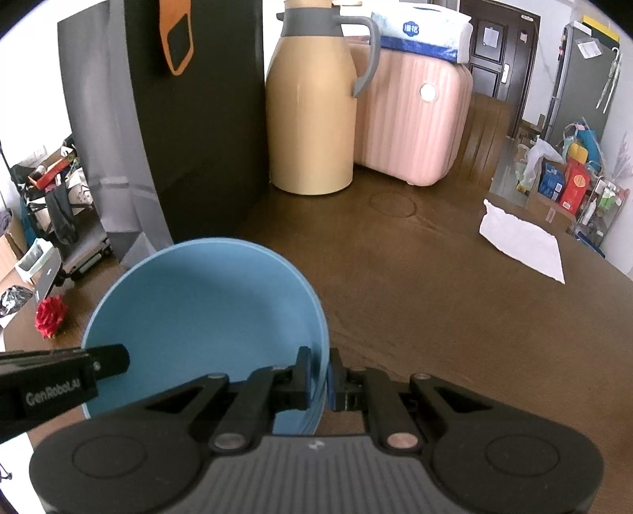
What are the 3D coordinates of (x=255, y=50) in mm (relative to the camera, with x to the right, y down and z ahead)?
(-82, -311, 291)

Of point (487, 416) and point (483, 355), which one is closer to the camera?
point (487, 416)

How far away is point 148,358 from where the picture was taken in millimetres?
168

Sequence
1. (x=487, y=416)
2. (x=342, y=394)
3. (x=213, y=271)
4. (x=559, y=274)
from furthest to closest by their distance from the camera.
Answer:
(x=559, y=274), (x=213, y=271), (x=342, y=394), (x=487, y=416)

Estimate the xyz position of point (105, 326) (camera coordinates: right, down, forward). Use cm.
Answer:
(-12.7, 2.5, 14.2)

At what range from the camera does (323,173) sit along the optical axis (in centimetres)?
42.5

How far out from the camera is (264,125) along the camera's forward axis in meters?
0.39

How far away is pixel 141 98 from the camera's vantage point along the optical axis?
0.532 feet

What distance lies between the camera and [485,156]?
1.889ft

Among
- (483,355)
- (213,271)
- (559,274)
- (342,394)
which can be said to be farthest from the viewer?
(559,274)

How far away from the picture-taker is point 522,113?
295.9 centimetres

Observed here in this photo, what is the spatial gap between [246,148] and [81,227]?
1.97 metres

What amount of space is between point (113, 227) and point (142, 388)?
230 mm

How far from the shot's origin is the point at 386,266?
0.35 m

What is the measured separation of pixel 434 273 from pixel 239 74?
1.136ft

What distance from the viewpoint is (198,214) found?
0.30 m

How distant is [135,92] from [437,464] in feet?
0.87

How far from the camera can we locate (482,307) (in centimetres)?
31.0

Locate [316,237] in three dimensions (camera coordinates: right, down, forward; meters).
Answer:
(-0.002, -0.063, 0.385)

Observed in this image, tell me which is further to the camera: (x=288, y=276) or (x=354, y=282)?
(x=354, y=282)

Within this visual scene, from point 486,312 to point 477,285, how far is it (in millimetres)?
42

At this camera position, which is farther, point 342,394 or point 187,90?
point 187,90

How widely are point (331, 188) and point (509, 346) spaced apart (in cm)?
34.2
